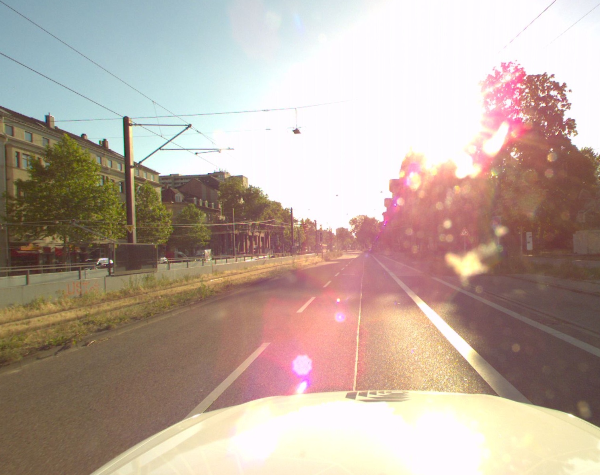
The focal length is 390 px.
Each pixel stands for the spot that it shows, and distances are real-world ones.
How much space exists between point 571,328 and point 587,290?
4.51 meters

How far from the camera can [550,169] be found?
29.7 meters

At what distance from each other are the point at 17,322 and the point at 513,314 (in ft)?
35.6

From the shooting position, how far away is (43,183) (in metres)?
46.0

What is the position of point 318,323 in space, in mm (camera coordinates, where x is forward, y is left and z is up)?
(7890, -453, -1725)

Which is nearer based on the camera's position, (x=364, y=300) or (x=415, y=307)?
(x=415, y=307)

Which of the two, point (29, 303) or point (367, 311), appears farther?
point (29, 303)

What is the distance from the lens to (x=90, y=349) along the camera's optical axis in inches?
267

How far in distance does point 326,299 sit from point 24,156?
5104 centimetres

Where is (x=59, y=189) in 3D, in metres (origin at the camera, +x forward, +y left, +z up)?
(46.59, 24.50, 4.98)

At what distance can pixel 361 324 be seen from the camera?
24.4 ft

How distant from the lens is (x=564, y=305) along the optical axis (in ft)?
26.5

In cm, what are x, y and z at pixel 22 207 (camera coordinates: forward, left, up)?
(4506, 2704, 292)

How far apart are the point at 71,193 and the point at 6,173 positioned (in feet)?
30.5

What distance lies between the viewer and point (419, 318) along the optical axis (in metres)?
7.82

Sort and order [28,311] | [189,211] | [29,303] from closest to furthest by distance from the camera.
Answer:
[28,311], [29,303], [189,211]

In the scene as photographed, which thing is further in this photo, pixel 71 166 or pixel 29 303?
pixel 71 166

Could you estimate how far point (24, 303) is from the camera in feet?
40.5

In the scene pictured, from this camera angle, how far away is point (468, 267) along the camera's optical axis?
19.0 m

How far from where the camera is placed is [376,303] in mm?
10421

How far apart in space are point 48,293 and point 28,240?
142 ft

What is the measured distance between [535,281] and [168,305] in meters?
11.7

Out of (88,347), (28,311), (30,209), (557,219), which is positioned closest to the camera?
(88,347)
